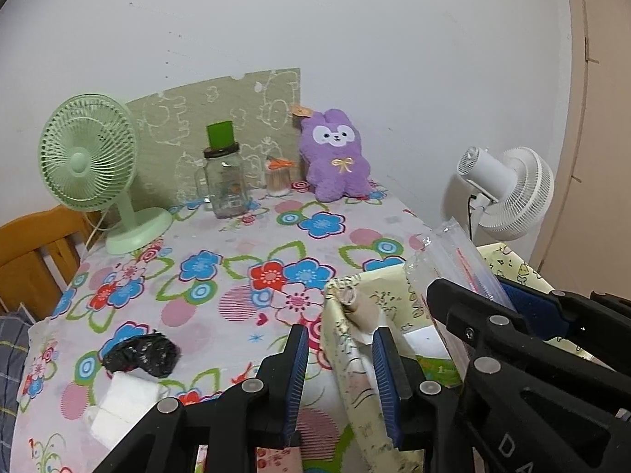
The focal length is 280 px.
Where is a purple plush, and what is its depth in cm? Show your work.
Pixel: (337, 155)
Edges: (305, 161), (362, 149)
Span in pixels = √((362 − 305)² + (161 − 149)²) = 58 px
Real span ≈ 12.3 cm
Depth = focal length × real span ÷ span in pixels = 280 × 12.3 ÷ 58 = 59.4 cm
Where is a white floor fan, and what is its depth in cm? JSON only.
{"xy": [504, 192], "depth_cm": 64.6}
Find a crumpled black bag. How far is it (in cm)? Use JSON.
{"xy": [142, 355], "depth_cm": 23.2}
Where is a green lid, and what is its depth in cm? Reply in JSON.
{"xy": [220, 135], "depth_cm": 44.5}
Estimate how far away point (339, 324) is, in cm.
18.2
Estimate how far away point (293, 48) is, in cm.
48.9
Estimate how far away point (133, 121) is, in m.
0.323
